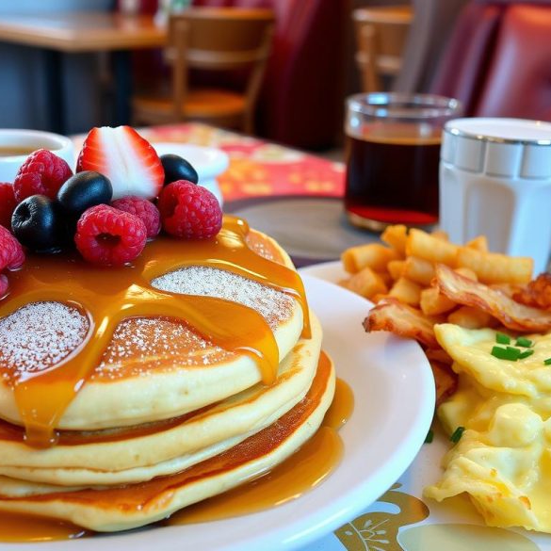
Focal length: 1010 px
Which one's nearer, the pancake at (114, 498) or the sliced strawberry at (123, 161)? That would be the pancake.
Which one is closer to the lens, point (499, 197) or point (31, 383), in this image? Point (31, 383) is in front.
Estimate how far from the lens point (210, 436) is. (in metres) Looks like 0.293 meters.
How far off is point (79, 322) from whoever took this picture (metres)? About 0.303 meters.
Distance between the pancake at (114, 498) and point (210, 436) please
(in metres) Around 0.033 meters, point to point.
